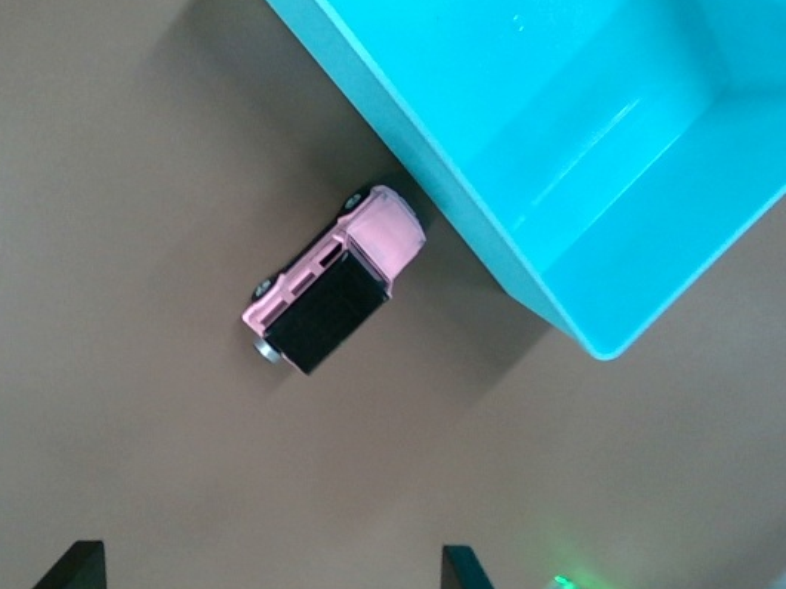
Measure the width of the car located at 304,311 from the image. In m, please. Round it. That'd be about 0.06 m.
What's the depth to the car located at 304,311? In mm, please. It's roughly 340 mm from the lens.
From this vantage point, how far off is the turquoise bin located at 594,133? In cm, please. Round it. 40 cm from the camera.
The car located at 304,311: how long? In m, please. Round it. About 0.13 m.
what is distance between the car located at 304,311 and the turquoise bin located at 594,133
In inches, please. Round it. That's roughly 10 in.
